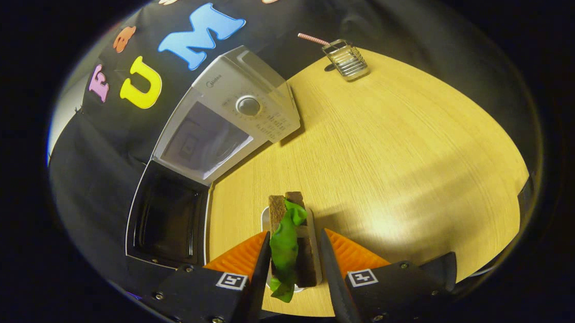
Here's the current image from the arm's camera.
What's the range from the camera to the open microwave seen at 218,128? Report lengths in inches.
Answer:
15.8
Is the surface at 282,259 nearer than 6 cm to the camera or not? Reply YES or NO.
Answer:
NO
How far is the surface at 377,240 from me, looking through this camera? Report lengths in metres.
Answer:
0.154
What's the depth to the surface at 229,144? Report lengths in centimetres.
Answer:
44.5
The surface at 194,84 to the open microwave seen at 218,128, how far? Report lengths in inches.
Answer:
7.0
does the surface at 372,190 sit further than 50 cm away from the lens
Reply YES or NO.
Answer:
NO
